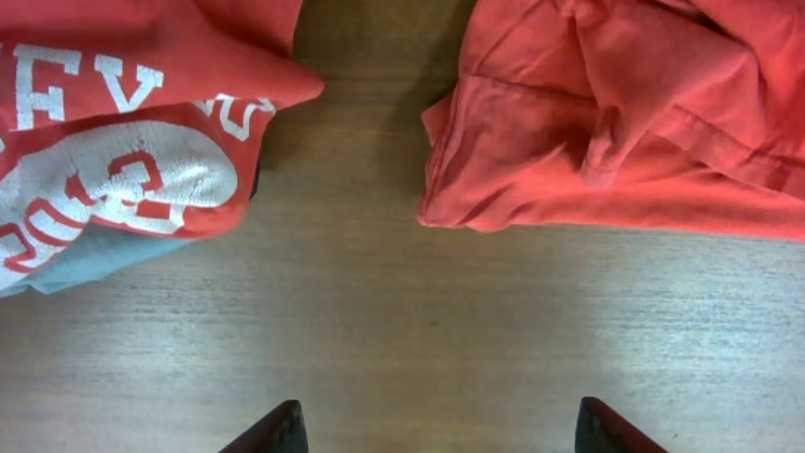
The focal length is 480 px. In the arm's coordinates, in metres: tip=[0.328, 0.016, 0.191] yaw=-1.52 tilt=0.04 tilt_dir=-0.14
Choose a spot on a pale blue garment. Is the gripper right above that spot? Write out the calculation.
Pale blue garment: at (108, 248)
Where the gripper would land: (442, 182)
Gap right in the image: about -0.158 m
Gap up in the image: about -0.022 m
Image right, in the arm's axes = (cos(yaw), sin(yaw)) = (cos(-1.52), sin(-1.52)) = (0.051, -0.999)
Image up, in the arm's axes = (-sin(yaw), cos(yaw)) = (0.999, 0.051)
Move = gap right * image right + gap up * image up = -0.158 * (0.051, -0.999) + (-0.022) * (0.999, 0.051) = (-0.030, 0.157) m
Target = tip + move = (0.328, 0.016) + (-0.030, 0.157) = (0.298, 0.173) m
Distance to move = sqrt((-0.030)^2 + 0.157^2) = 0.160 m
Lined up (within 0.02 m)? 0.160 >= 0.02, so no
